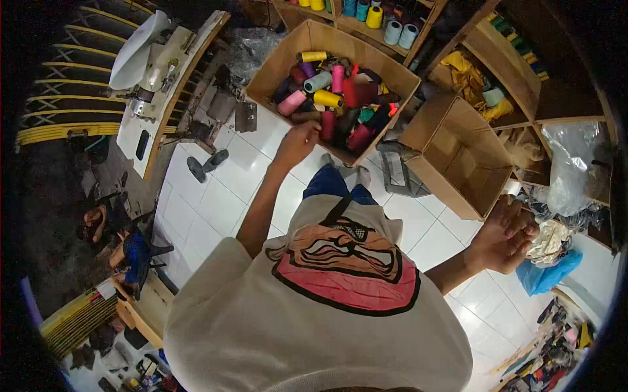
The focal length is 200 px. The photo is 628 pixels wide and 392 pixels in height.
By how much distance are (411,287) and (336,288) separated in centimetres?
12.5

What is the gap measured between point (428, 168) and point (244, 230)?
548 millimetres

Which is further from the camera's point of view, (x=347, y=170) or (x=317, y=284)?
(x=347, y=170)

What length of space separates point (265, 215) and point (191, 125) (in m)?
1.56

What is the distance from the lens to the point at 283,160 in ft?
1.39

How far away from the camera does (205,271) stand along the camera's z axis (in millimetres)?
231

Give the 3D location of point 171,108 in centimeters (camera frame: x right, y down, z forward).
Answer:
(-71.7, -45.5, 70.8)

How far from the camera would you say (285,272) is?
23.0 centimetres

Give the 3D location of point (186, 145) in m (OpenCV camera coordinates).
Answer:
(-1.190, -0.497, 1.470)

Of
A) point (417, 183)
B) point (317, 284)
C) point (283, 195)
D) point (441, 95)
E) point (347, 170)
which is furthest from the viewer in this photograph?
point (283, 195)

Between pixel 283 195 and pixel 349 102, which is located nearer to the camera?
pixel 349 102

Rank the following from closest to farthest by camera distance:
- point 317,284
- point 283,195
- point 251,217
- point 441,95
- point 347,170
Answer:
point 317,284 → point 251,217 → point 441,95 → point 347,170 → point 283,195

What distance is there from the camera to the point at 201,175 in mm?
1521

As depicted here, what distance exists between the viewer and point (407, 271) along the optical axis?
266 millimetres

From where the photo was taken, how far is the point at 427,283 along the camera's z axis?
24.8cm

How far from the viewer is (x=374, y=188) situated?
128.7cm

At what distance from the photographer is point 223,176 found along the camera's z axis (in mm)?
1487

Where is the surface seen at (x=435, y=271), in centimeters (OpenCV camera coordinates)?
(21.8, 13.2, 31.2)

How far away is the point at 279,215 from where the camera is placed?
146.4 centimetres

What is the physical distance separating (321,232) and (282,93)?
1.873ft

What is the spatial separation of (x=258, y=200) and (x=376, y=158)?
1070 millimetres

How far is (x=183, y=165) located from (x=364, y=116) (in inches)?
64.16
